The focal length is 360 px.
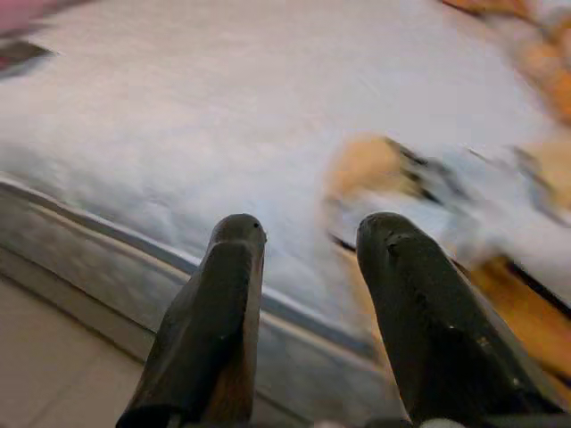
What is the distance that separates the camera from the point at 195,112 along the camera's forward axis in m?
0.49

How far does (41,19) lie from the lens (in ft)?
3.22

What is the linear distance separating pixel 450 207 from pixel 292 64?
1.295 feet

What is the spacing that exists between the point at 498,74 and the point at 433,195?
0.29m

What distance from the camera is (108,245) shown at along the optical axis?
44.0 cm

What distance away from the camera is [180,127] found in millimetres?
469

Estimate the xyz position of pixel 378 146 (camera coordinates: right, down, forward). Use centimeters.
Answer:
(8.3, -5.7, 32.2)

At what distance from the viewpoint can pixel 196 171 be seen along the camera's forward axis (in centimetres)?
40.7

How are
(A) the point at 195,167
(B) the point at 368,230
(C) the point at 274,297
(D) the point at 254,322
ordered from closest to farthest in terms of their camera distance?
(D) the point at 254,322, (B) the point at 368,230, (C) the point at 274,297, (A) the point at 195,167

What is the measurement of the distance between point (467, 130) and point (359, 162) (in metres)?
0.15

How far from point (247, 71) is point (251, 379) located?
1.840ft

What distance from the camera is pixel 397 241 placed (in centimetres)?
8.2

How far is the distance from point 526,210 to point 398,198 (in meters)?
0.09

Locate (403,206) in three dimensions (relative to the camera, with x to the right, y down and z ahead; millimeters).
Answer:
(90, -3, 276)

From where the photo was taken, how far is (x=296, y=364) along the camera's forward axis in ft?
1.20

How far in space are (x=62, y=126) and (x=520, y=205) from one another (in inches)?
22.55

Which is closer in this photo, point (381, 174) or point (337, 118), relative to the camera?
point (381, 174)

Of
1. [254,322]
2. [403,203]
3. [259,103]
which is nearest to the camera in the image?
[254,322]

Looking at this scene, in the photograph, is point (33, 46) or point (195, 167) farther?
point (33, 46)

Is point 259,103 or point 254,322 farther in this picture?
point 259,103

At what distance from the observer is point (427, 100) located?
17.29 inches

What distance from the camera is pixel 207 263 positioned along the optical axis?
2.91 inches

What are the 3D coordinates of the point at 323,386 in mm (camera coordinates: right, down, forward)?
(39, 178, 367)
